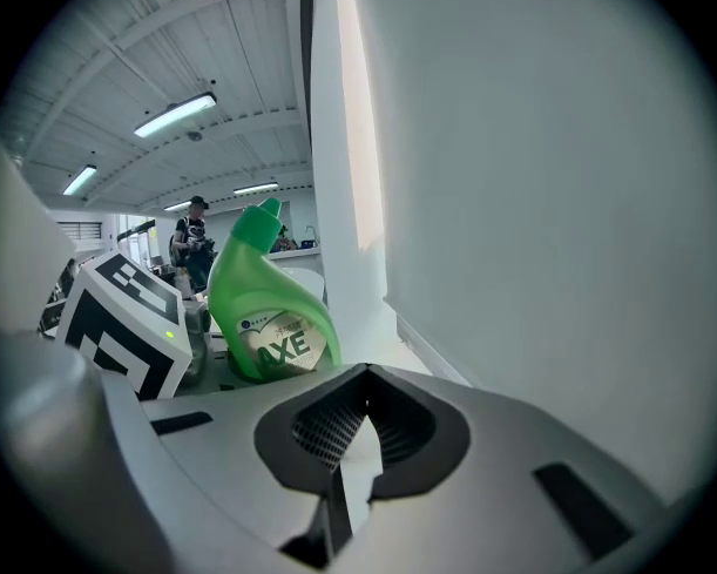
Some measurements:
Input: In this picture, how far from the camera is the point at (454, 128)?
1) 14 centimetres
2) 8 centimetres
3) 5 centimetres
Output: 1)
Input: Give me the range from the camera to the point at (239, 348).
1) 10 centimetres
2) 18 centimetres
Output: 1)
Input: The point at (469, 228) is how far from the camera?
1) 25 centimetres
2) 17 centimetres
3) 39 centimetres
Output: 2)
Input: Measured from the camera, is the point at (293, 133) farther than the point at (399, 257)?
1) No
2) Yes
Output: 2)
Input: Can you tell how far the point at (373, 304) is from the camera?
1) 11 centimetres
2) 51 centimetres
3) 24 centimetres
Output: 2)
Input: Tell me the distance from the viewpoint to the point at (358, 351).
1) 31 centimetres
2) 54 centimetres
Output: 2)
